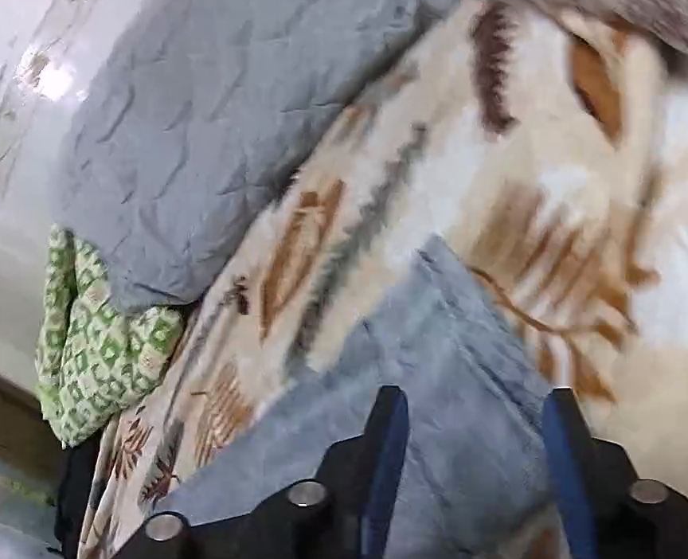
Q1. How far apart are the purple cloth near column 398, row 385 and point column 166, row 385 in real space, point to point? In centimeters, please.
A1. I can't find the purple cloth in this picture.

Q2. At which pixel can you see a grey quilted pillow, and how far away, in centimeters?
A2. column 220, row 85, 58.6 cm

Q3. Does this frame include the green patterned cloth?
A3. Yep.

